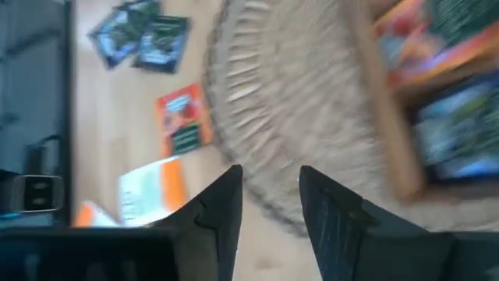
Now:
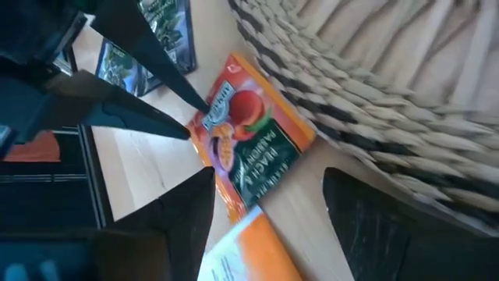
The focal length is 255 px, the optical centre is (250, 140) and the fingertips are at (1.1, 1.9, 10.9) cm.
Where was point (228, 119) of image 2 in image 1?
[180, 113]
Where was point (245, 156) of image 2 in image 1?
[181, 132]
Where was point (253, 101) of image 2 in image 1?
[195, 112]
